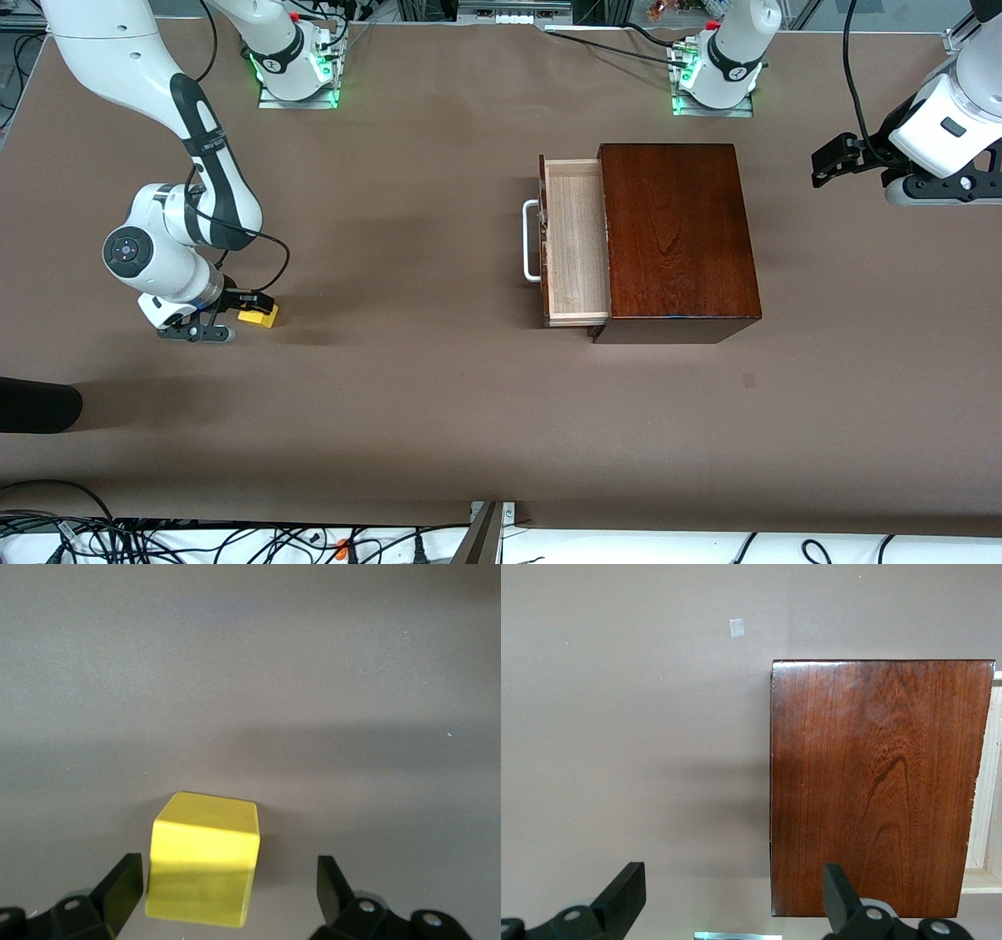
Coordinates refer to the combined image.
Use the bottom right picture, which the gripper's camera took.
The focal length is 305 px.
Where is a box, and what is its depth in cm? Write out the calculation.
Location: (869, 784)
Edge pixels: (770, 787), (974, 788)
Span in pixels = √((974 - 770)² + (788 - 787)²) = 204 px
Actual span ≈ 25.4 cm
Distance from the camera = focal length · actual span / span in pixels = 305 · 25.4 / 204 = 38.0 cm
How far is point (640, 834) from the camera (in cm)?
62.6
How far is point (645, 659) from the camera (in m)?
0.554
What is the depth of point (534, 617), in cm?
54.4
